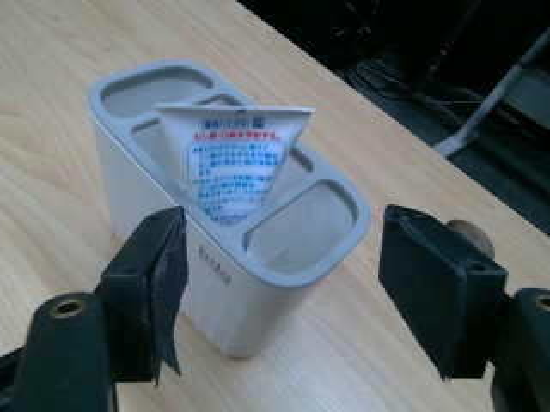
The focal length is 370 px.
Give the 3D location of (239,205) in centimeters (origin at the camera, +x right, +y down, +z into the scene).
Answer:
(-1.6, 0.0, 16.2)

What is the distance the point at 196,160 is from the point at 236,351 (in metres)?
0.13

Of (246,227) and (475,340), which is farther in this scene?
(246,227)

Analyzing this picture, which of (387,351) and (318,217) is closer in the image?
(318,217)

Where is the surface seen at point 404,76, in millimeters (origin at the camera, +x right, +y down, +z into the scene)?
(672, -676, 1980)

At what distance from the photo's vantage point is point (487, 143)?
6.024 ft

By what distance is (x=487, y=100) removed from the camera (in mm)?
1589

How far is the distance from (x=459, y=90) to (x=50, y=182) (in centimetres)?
220.0

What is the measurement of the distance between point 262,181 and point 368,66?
204.5 cm

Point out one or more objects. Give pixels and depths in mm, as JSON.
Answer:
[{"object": "toothpaste tube", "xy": [234, 162], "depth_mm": 155}, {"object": "grey holder", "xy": [234, 258], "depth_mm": 151}]

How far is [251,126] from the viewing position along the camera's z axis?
0.494 ft

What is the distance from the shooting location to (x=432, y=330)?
7.8 centimetres

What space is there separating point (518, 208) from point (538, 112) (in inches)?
15.18

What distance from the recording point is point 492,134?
74.46 inches

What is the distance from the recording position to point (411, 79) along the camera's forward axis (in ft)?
6.37

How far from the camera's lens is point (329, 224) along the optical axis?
0.19 meters

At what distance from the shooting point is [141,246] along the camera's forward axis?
0.07 meters

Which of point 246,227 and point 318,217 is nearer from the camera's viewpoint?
point 246,227
